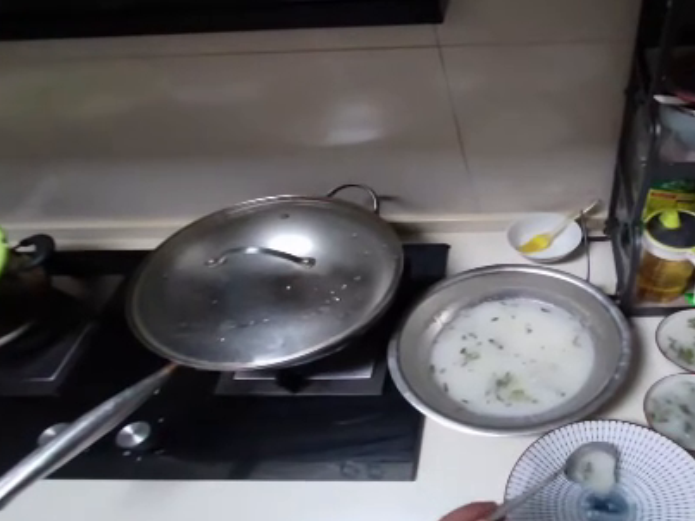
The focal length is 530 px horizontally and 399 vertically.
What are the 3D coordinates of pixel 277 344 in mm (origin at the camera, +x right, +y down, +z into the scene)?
(-68, 118, 616)

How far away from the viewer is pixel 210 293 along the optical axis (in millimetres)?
685

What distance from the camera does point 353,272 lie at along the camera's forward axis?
0.666 metres

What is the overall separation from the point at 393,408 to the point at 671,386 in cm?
35.4

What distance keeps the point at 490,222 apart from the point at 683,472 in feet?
1.713

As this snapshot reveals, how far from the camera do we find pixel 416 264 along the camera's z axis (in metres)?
0.856

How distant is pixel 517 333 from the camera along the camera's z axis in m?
0.691

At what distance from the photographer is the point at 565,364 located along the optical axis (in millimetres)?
637

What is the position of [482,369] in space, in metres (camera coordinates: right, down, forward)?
(0.172, 0.188, 0.675)

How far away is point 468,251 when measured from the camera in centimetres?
82.0

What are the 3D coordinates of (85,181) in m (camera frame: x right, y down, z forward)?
(-0.467, -0.198, 1.213)

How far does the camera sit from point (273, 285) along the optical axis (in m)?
0.660

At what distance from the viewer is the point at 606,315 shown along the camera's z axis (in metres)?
0.610

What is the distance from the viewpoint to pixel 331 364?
779 mm
